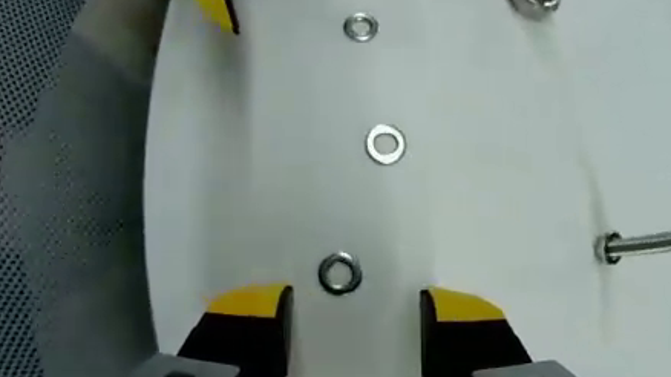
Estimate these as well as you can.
In a mirror-image copy of this photo, is the slim small bolt located at x=612, y=249 to the right or left of the small washer located at x=339, y=258?
Answer: left
Is it true that the slim small bolt located at x=612, y=249 is anywhere but the left half of the image?
Answer: yes
